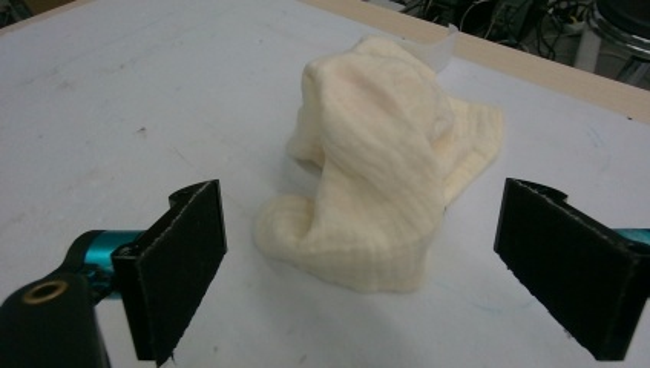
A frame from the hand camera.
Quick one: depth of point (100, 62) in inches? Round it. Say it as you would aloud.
Fourteen inches.

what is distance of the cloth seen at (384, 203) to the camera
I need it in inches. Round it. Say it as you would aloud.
Six inches.

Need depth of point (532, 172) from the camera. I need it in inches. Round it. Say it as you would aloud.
Nine inches.

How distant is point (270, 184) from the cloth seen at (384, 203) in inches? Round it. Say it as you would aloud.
Four inches.

